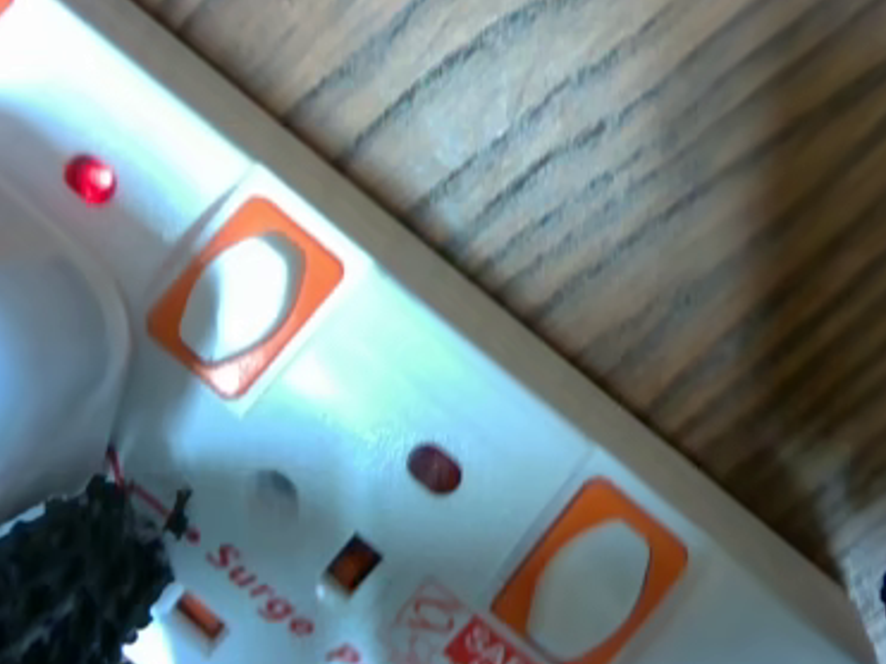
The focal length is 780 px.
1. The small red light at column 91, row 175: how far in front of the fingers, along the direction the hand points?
16 millimeters
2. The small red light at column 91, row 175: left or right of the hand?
Left
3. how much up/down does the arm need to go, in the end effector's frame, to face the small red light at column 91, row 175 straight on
Up 40 millimeters
